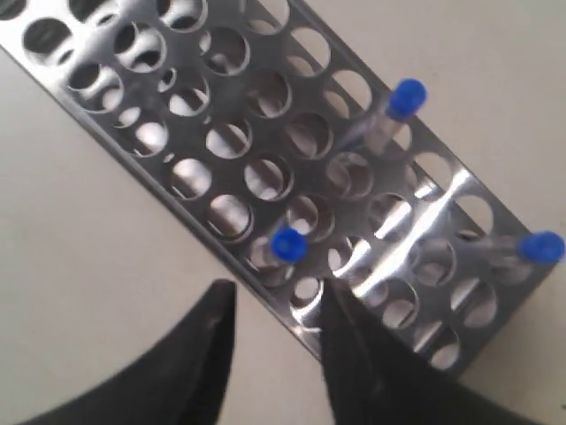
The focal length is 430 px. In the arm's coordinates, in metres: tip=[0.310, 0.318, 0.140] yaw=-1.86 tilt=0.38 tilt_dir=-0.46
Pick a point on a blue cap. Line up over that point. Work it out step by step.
Blue cap: pixel (289, 244)
Going straight down, the gripper lands at: (266, 270)
Offset right in the image: about 0.006 m
Offset up in the image: about 0.014 m
Image right, in the arm's axes = (cos(yaw), sin(yaw)) = (cos(-1.86), sin(-1.86)) = (-0.285, -0.958)
Image up, in the arm's axes = (-sin(yaw), cos(yaw)) = (0.958, -0.285)
Move = offset right * image right + offset up * image up = 0.006 * (-0.285, -0.958) + 0.014 * (0.958, -0.285) = (0.012, -0.010) m
New position = tip + move = (0.310, 0.318) + (0.012, -0.010) = (0.322, 0.308) m
Distance to move = sqrt(0.012^2 + (-0.010)^2) = 0.016 m
Lined up before moving (within 0.02 m)? 0.016 < 0.02, so yes
